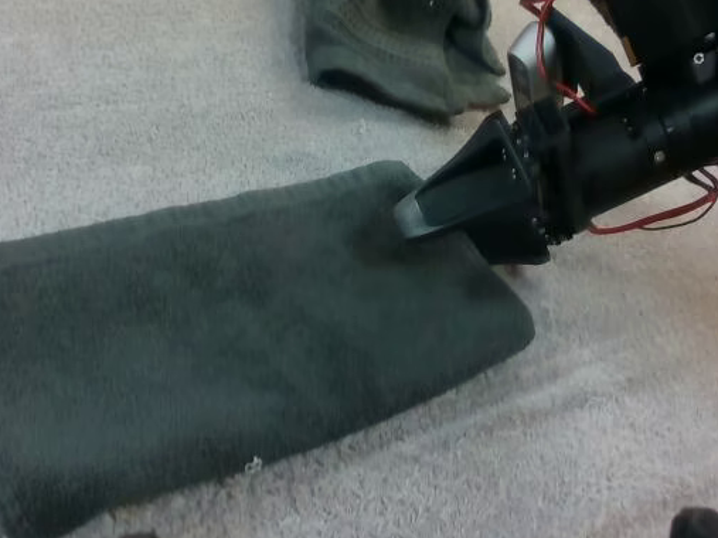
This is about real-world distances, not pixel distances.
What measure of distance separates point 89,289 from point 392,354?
6.06 inches

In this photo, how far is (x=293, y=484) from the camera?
1.330ft

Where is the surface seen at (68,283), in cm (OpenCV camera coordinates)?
(-13.3, 0.7, 40.0)

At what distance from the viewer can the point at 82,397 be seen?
1.217 ft

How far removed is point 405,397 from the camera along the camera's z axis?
0.444m

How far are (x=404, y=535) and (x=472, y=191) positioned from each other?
0.574 ft

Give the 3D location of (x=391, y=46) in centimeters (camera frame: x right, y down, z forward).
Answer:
(2.2, -15.2, 59.8)

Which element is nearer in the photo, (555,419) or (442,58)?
(555,419)

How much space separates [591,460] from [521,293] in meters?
0.110

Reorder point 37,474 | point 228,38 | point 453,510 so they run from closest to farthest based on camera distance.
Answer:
point 37,474 → point 453,510 → point 228,38

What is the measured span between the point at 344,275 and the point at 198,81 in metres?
0.162

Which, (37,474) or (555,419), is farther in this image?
(555,419)

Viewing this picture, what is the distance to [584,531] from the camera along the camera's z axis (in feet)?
1.490

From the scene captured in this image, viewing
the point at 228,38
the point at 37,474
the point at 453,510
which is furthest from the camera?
the point at 228,38

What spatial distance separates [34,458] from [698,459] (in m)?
0.376

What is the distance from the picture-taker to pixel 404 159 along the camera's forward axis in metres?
0.563

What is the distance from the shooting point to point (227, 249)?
44.5cm

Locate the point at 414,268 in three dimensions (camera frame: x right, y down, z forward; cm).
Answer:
(3.1, 0.0, 48.6)

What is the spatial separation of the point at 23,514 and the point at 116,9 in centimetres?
33.0

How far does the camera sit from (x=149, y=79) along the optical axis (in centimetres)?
52.0

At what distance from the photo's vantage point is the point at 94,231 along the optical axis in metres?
0.430

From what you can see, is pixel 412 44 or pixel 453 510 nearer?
pixel 453 510

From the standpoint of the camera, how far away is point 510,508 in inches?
17.50
